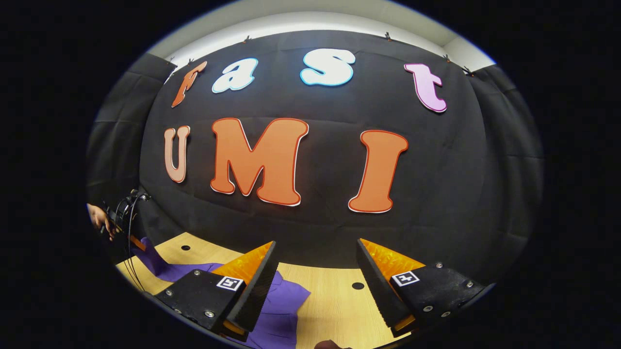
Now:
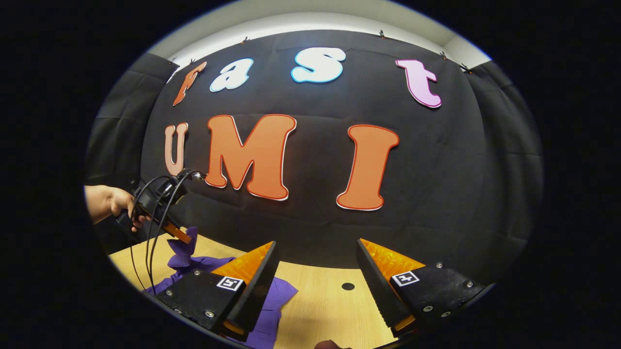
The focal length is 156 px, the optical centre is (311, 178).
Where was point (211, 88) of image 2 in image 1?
[214, 89]
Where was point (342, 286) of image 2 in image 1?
[352, 285]
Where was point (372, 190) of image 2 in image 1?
[383, 194]
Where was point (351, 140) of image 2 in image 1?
[363, 145]
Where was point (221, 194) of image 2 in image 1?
[229, 200]
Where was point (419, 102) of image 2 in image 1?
[427, 107]
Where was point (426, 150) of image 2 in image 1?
[432, 154]
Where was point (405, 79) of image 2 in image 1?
[413, 83]
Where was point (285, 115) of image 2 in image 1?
[297, 119]
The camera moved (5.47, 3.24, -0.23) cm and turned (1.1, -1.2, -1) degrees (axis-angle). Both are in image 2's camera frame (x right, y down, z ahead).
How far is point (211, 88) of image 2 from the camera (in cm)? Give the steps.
Same point in image 1: (214, 89)
Lens distortion: too large to triangulate
Estimated depth ~ 53.0 cm
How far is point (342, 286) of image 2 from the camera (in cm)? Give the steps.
Same point in image 1: (352, 285)
Lens distortion: too large to triangulate
Estimated depth ~ 52.1 cm
